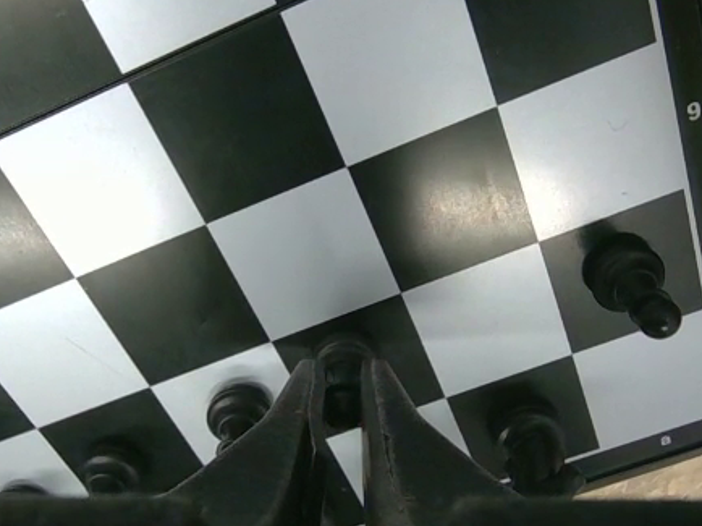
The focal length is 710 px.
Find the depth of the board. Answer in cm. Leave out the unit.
13.7
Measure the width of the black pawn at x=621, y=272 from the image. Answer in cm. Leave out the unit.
1.4
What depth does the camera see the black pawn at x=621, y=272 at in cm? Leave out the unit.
14.8
